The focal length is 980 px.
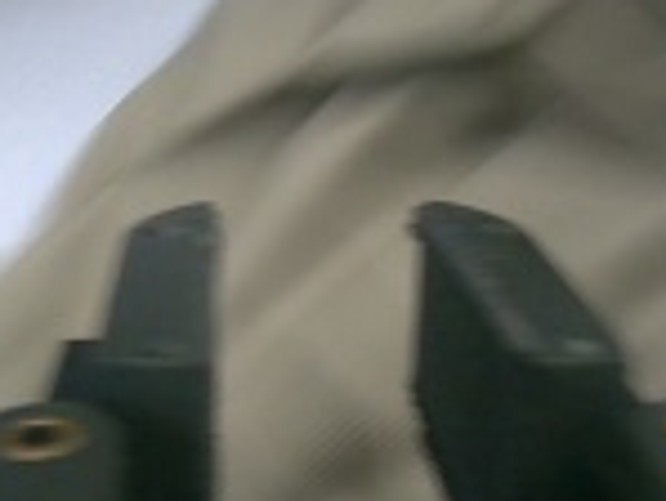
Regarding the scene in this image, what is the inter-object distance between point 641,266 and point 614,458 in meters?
0.099

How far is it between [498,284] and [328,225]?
3.61 inches

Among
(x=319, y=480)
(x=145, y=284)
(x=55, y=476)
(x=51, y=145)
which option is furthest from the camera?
(x=51, y=145)

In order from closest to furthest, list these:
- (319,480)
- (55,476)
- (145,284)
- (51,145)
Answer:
(55,476), (145,284), (319,480), (51,145)

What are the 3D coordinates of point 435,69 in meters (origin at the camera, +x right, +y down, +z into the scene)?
(0.019, -0.035, 0.192)

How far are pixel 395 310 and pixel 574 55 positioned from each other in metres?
0.057

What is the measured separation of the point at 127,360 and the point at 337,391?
8.9cm

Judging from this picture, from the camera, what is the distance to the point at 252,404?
6.39 inches

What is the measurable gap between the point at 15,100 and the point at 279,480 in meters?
0.107

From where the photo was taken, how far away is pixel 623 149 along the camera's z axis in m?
0.181

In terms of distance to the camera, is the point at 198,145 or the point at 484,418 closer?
the point at 484,418

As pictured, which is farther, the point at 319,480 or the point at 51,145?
the point at 51,145

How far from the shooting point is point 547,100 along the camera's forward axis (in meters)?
0.186

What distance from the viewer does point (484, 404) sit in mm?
86

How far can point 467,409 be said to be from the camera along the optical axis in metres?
0.089

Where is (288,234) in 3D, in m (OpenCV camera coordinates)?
(-0.009, -0.003, 0.181)

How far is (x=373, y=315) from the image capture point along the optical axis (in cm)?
17.1

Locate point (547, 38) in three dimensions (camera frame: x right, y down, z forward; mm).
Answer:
(39, -38, 184)

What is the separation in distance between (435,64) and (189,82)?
1.99 inches

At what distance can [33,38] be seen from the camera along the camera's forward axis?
219 mm

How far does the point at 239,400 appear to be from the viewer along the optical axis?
0.162 metres

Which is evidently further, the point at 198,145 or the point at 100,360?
the point at 198,145

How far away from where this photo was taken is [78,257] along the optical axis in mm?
179
